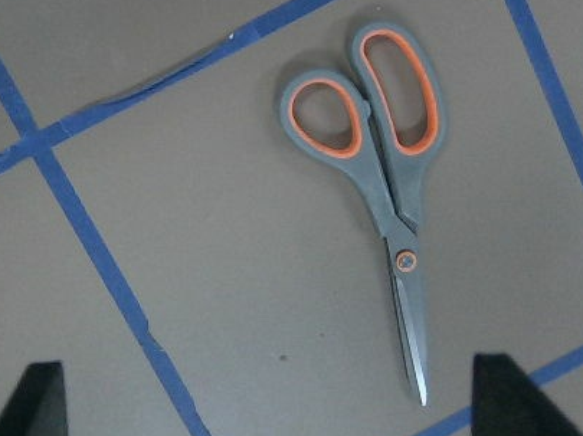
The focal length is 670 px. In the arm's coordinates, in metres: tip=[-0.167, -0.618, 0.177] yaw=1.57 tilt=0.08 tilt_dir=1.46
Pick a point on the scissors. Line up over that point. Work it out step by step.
Scissors: pixel (386, 167)
Going straight down, the gripper lands at: (212, 210)
Gap right in the image ~ 0.086 m
Gap up in the image ~ 0.020 m
Image right, in the arm's axes = (cos(yaw), sin(yaw)) = (cos(1.57), sin(1.57)) = (0.001, 1.000)
Image up, in the arm's axes = (-sin(yaw), cos(yaw)) = (-1.000, 0.001)
Move = gap right * image right + gap up * image up = 0.086 * (0.001, 1.000) + 0.020 * (-1.000, 0.001) = (-0.020, 0.086) m
New position = tip + move = (-0.167, -0.618) + (-0.020, 0.086) = (-0.187, -0.532) m
Length of the move = sqrt((-0.020)**2 + 0.086**2) = 0.088 m
Already lined up (within 0.02 m)? 0.088 >= 0.02, so no
